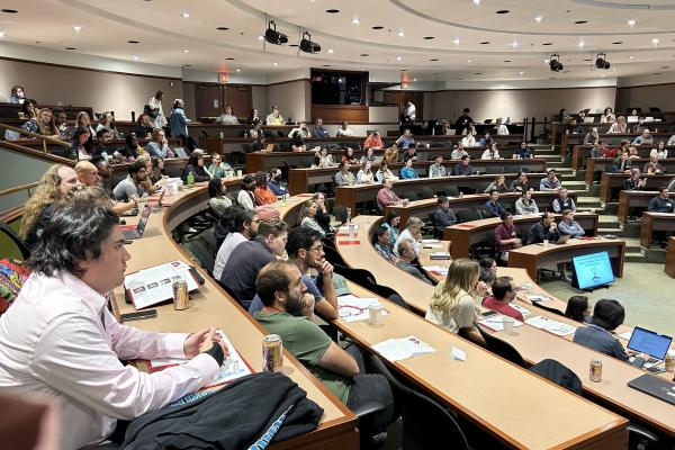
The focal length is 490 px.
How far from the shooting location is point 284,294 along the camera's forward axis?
249 cm

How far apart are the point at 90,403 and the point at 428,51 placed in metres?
14.3

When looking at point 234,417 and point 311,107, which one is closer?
point 234,417

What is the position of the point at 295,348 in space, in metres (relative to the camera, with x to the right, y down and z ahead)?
(-0.20, 0.58, 2.30)

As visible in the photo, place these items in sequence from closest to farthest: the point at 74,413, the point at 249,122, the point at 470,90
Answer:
the point at 74,413, the point at 249,122, the point at 470,90

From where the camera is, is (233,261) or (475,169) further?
(475,169)

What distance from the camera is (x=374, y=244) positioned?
721 centimetres

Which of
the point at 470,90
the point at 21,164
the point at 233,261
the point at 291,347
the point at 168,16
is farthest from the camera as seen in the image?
the point at 470,90

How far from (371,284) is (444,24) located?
8.22 meters

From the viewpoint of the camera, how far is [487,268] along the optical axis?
562 centimetres

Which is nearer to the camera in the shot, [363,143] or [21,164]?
[21,164]

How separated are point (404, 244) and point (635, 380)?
10.5ft

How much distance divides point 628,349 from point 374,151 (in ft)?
32.1

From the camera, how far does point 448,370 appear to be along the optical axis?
8.33ft

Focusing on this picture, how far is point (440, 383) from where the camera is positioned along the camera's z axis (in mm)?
2406

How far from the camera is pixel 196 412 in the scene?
4.62 feet

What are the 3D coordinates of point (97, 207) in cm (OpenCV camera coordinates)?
(-77, -6, 158)

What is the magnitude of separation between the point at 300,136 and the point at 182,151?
340 cm

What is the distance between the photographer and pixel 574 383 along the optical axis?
2.75 metres

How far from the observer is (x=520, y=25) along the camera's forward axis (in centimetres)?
1071

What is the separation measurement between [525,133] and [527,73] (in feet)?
7.49

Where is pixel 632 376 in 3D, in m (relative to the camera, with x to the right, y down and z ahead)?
(1.89, 0.97, 3.16)

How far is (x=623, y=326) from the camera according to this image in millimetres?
4941
